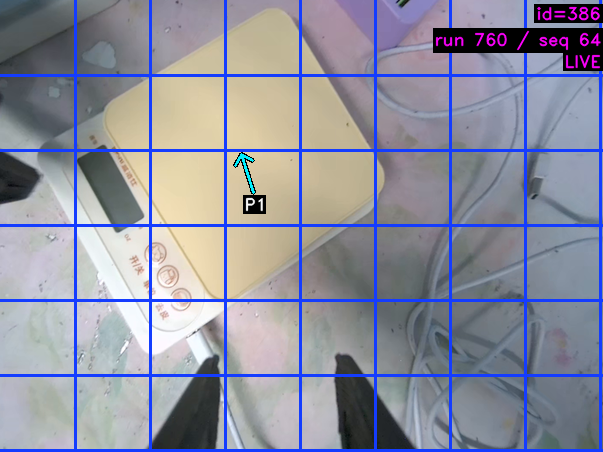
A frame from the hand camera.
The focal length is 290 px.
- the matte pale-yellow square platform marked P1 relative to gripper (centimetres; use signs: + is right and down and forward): [-1.8, -3.6, 10.1]
